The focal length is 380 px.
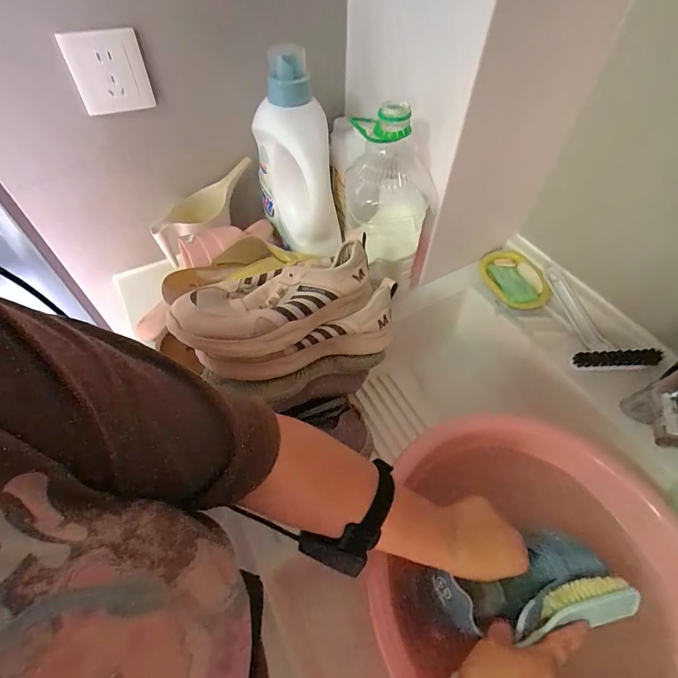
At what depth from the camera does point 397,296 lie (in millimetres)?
692

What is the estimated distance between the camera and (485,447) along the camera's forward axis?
53.8cm

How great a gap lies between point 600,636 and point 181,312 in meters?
0.580

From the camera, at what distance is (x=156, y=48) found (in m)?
0.469

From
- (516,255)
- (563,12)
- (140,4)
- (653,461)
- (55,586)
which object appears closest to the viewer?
(55,586)

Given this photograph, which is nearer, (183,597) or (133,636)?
(133,636)

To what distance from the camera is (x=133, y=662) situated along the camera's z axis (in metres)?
0.169

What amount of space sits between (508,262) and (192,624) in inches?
27.85

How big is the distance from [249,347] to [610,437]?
548 millimetres

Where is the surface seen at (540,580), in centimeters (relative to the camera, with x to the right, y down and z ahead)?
(23.6, 28.2, 44.3)

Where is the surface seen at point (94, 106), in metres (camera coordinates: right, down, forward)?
(-0.332, -0.315, 0.514)

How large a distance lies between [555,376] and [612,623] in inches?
12.89

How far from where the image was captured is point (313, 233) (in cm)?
59.8

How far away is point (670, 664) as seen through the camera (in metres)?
0.390

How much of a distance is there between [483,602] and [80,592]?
0.445 metres

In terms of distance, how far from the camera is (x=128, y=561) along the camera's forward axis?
0.186 meters

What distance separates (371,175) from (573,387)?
0.456m

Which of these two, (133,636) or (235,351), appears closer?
(133,636)

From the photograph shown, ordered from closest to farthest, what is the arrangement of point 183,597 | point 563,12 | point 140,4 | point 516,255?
1. point 183,597
2. point 140,4
3. point 563,12
4. point 516,255

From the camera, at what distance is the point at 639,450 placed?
546 mm

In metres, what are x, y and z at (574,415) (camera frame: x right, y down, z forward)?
(0.376, 0.122, 0.603)

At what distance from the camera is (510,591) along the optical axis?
0.446 m

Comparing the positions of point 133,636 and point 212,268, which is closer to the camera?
point 133,636
